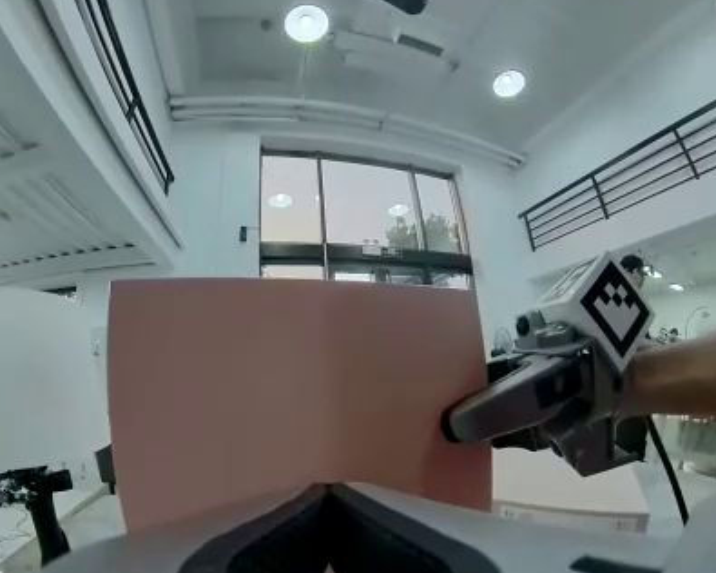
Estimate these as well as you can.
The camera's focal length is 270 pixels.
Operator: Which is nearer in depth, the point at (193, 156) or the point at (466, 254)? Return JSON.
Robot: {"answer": "point at (193, 156)"}
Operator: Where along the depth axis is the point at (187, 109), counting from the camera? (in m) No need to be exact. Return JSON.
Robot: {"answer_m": 3.5}
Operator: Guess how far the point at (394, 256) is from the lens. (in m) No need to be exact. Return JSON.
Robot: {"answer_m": 4.4}
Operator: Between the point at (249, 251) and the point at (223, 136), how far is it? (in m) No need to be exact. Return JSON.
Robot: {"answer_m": 2.0}
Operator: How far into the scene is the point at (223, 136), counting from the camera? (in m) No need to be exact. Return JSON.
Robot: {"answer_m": 3.9}
